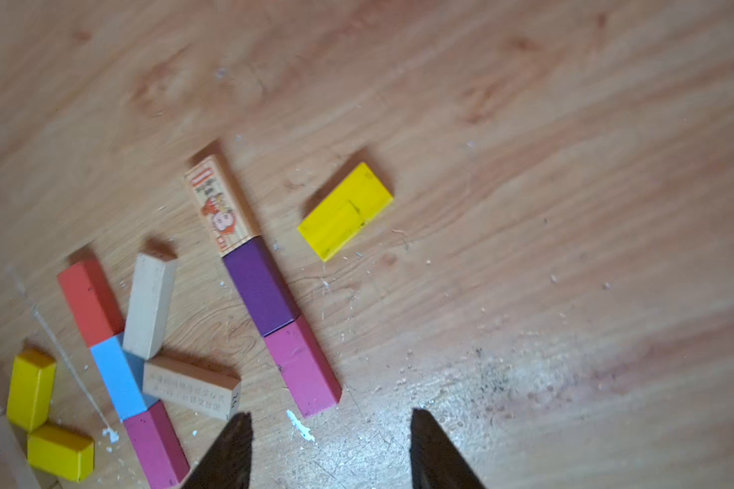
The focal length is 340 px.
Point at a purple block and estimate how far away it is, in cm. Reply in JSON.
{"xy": [251, 266], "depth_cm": 23.4}
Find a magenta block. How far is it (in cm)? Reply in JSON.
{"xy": [294, 349], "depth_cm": 23.2}
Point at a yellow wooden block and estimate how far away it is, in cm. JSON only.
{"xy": [32, 374], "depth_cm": 29.1}
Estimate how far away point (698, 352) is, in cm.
19.2
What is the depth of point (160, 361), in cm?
26.6
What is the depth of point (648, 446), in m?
0.20
